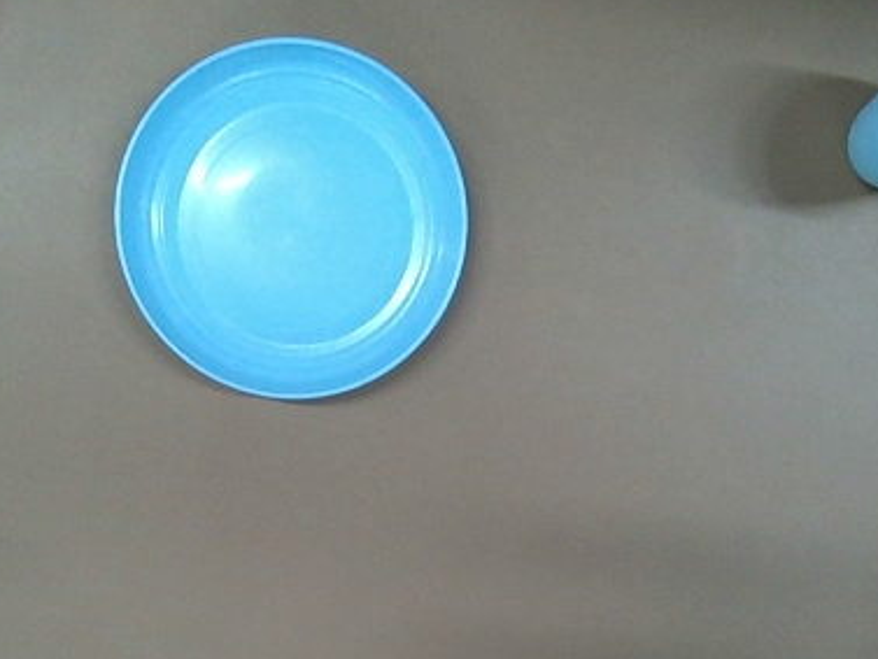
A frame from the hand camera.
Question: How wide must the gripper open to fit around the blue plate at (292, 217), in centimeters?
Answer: Close to 19.9cm.

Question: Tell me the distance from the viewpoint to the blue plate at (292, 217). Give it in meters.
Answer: It's roughly 0.525m from the lens.

